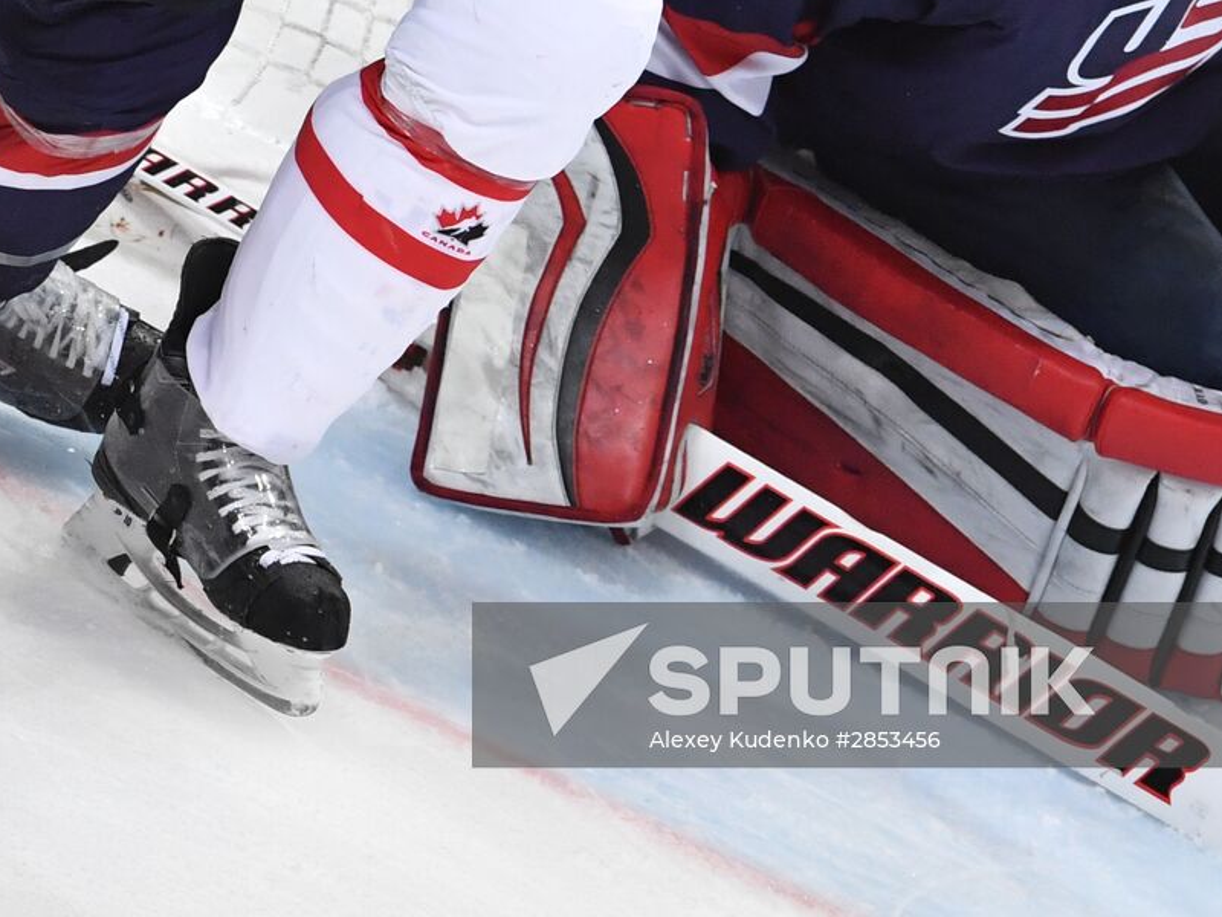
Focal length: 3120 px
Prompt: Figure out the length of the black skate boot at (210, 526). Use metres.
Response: 0.36 m

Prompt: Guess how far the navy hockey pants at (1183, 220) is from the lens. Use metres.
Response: 3.04 m

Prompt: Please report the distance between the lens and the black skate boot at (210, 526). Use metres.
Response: 2.32 m

